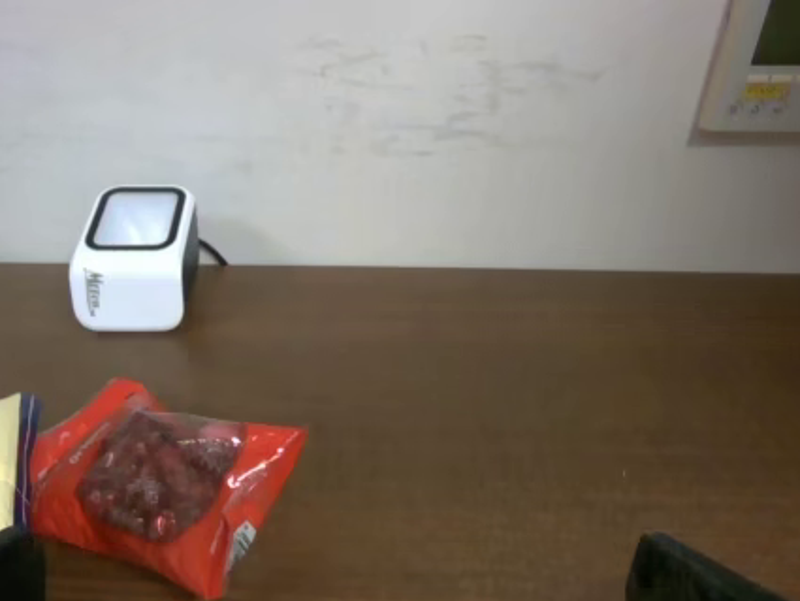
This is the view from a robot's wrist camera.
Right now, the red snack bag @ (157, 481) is 0.218 meters from the gripper tips.
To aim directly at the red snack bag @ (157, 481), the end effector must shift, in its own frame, down.
